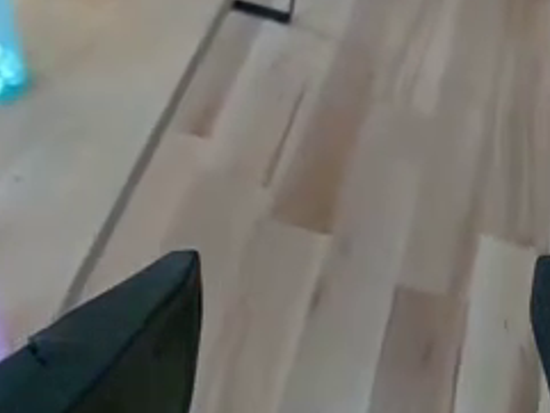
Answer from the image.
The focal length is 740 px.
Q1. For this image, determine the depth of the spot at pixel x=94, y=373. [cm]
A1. 7.0 cm from the camera.

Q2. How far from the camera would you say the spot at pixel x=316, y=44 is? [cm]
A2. It's 53.7 cm away.

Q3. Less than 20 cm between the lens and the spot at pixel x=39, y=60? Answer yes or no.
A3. No

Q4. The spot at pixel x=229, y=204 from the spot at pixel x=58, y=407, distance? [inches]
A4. 15.3 in or so.

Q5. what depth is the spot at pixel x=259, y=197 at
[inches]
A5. It's 18.0 in away.

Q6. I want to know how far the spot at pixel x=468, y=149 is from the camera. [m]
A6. Looks like 0.491 m.

